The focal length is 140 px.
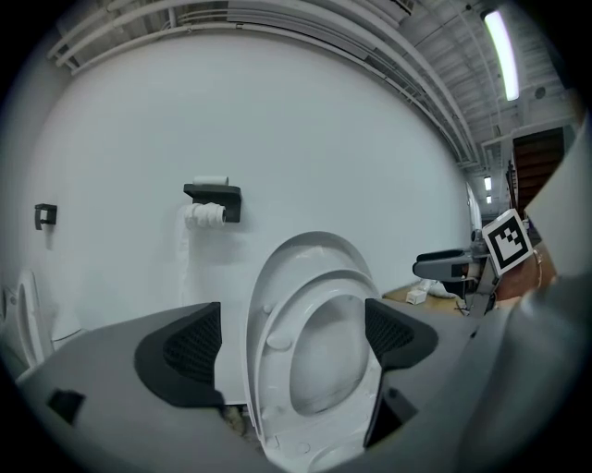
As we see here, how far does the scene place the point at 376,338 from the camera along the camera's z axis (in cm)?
6.6

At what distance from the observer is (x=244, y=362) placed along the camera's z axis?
0.618 ft

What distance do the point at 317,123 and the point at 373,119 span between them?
1.585 feet

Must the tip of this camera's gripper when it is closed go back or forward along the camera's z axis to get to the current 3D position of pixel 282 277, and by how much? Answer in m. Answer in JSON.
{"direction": "forward", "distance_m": 0.186}

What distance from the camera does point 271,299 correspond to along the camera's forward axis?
274 mm

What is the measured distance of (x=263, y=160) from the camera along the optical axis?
0.478 meters

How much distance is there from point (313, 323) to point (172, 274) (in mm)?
474

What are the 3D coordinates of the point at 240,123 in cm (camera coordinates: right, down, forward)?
(-21.8, -45.4, 44.6)

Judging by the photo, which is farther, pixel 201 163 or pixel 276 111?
pixel 276 111

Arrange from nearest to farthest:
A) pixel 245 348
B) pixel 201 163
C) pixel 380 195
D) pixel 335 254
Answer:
pixel 245 348 → pixel 335 254 → pixel 201 163 → pixel 380 195

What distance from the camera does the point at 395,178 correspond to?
0.714m

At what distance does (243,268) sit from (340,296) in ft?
1.106

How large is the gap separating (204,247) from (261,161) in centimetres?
36.7

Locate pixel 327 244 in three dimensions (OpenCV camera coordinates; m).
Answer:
(0.083, 0.020, 0.353)

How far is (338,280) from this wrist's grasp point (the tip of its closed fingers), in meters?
0.175

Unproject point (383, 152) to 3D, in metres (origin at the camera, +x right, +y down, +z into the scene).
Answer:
(0.530, -0.509, 0.689)

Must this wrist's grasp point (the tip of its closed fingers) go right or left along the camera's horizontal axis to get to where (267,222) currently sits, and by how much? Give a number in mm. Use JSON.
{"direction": "left", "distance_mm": 106}

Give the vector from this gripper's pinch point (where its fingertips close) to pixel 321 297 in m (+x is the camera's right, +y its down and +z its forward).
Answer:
(0.039, 0.057, 0.128)

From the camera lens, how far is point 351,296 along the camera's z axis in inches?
10.50

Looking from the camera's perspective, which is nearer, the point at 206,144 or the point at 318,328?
the point at 318,328

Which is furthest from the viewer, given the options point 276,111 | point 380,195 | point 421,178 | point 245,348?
point 421,178

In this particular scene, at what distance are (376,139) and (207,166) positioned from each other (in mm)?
908

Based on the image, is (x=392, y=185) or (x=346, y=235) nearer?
(x=346, y=235)

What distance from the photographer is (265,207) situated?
1.585 feet

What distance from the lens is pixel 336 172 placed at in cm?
57.6

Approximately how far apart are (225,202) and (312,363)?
519 millimetres

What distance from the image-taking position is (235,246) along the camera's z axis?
45.2 centimetres
